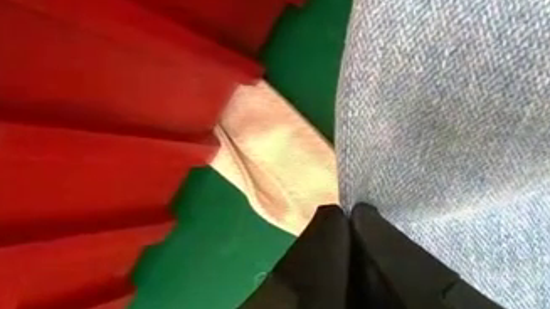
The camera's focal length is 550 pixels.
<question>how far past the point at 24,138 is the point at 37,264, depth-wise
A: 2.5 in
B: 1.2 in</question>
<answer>B</answer>
